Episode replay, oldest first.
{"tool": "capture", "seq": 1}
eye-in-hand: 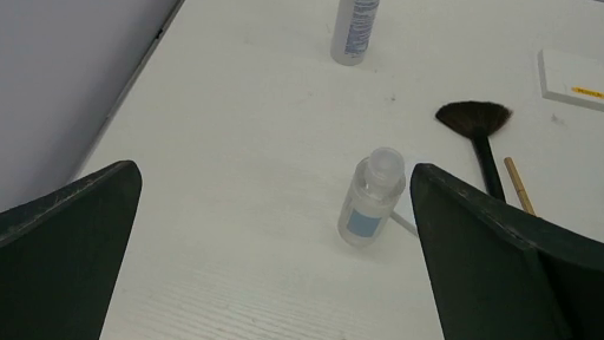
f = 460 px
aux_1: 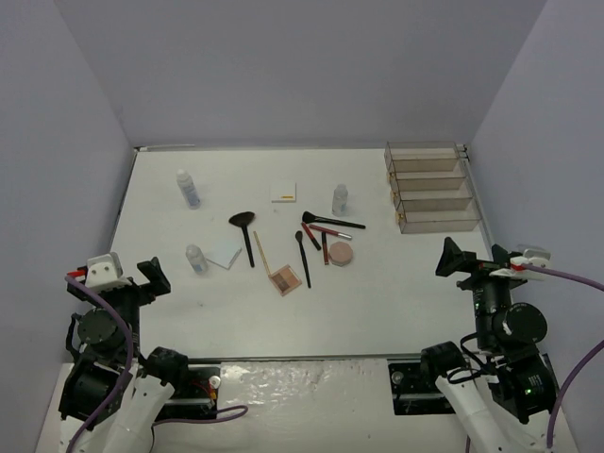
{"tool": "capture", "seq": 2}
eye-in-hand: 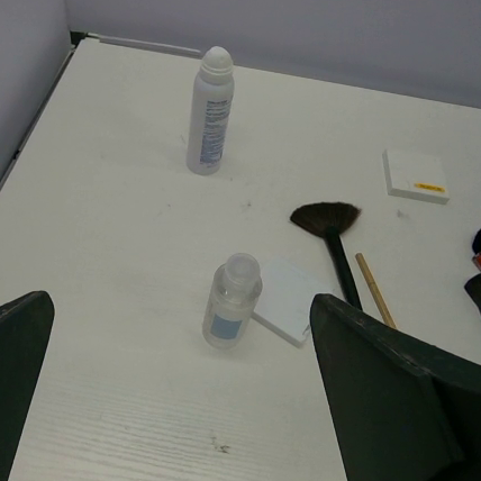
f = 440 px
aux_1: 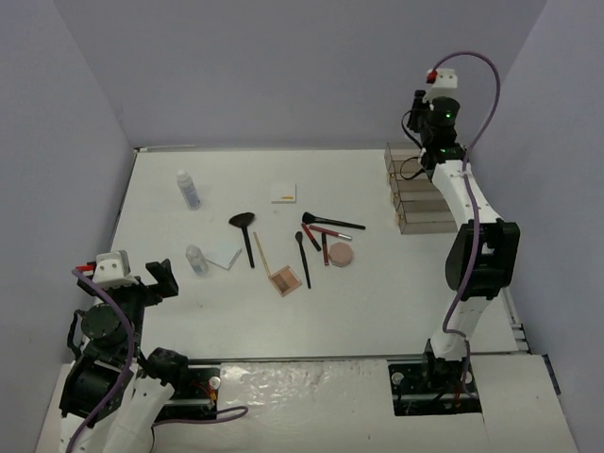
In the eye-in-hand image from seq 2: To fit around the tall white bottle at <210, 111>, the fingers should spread 0.041 meters.
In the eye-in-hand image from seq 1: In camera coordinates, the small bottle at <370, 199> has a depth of 0.355 meters.
